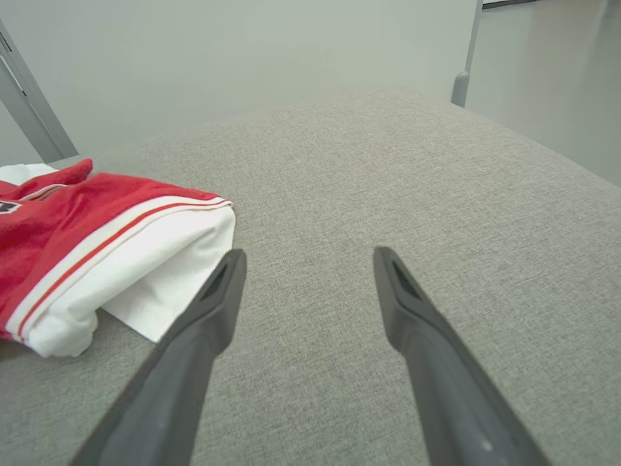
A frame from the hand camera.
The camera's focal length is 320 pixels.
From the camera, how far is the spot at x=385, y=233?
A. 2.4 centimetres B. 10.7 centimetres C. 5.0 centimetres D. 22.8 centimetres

D

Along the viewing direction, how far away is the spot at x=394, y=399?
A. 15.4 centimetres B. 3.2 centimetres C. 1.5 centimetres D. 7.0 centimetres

A

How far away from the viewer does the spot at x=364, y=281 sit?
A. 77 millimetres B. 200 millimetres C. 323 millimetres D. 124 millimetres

B

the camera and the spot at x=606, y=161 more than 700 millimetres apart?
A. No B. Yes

B

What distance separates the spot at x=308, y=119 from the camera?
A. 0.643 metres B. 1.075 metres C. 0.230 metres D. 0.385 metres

D

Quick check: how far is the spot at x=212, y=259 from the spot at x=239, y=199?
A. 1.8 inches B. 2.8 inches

B

